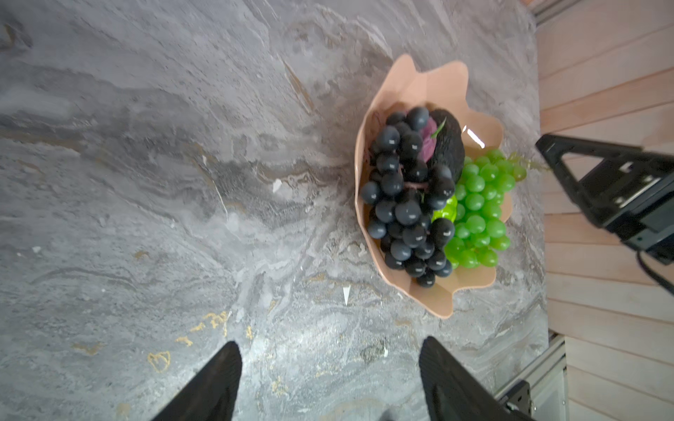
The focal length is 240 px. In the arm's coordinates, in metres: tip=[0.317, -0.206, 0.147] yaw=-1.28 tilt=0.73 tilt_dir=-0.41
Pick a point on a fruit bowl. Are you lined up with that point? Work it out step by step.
Fruit bowl: at (436, 88)
Where the gripper would land, going straight down: (251, 288)
Gap right in the picture ≈ 0.187 m
Gap up in the picture ≈ 0.200 m
Picture right, in the arm's axes = (cos(yaw), sin(yaw)) = (cos(-1.28), sin(-1.28)) = (0.287, -0.958)
Picture up, in the arm's axes = (-sin(yaw), cos(yaw)) = (0.958, 0.287)
Move = gap right × picture right + gap up × picture up = 0.187 × (0.287, -0.958) + 0.200 × (0.958, 0.287) = (0.245, -0.122) m
Target = tip + move = (0.317, -0.206) + (0.245, -0.122) = (0.562, -0.328) m
Distance to move = √(0.245² + (-0.122)²) = 0.274 m
Lined up (within 0.02 m)? 0.274 ≥ 0.02, so no
